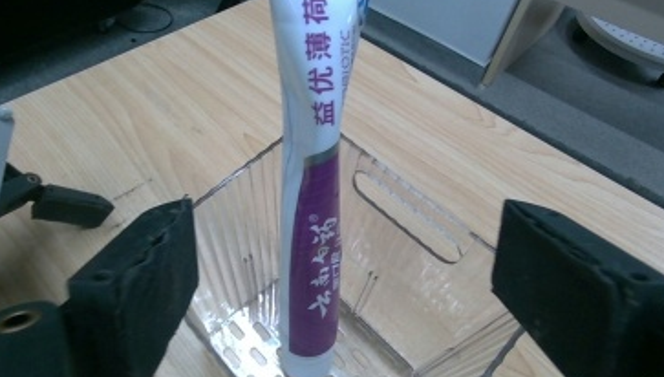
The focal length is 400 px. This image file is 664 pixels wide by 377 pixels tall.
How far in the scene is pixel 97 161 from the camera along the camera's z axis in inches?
11.44

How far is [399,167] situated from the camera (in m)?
0.319

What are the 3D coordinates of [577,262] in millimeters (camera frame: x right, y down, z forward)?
(43, 13, 72)

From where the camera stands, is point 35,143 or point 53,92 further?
point 53,92

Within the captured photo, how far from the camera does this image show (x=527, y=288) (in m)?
0.085

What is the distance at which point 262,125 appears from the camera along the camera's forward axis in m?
0.331

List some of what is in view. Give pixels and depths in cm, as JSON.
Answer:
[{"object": "tube", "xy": [313, 215], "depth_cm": 15.0}, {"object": "box", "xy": [401, 251], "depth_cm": 17.6}]

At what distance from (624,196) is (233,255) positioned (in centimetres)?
31.0

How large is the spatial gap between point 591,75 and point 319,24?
1.658 metres

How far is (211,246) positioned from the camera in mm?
168

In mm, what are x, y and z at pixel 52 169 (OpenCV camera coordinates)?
(-206, -14, 281)

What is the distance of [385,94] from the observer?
372 mm

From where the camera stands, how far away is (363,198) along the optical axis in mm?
176

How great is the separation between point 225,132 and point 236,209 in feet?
0.560

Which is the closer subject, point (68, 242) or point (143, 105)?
point (68, 242)

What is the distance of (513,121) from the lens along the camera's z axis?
1280 mm

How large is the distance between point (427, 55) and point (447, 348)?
1.344m

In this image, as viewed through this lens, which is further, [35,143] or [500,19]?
[500,19]
